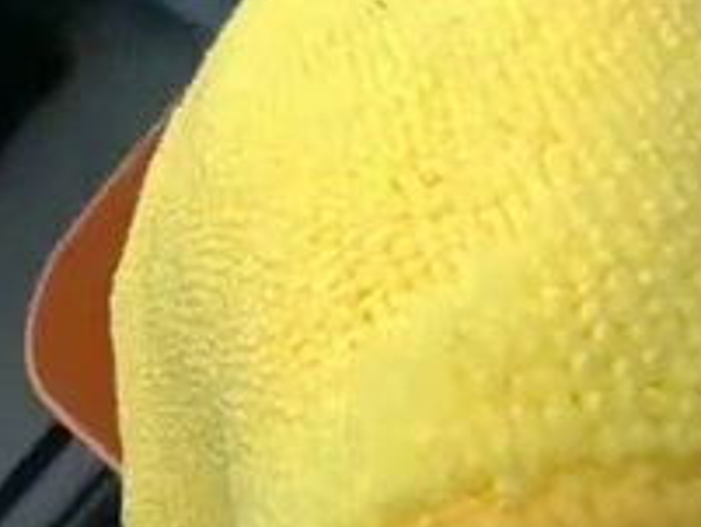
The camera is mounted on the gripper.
the spot at pixel (490, 417) z-depth ... 2.5 inches.
distance the spot at pixel (472, 308) to the spot at pixel (350, 451) ... 0.4 inches.
the spot at pixel (437, 15) camera depth ... 3.2 inches.
depth to the spot at pixel (427, 333) ... 2.7 inches.
the spot at pixel (336, 340) distance from the spot at pixel (490, 417) ... 0.5 inches.
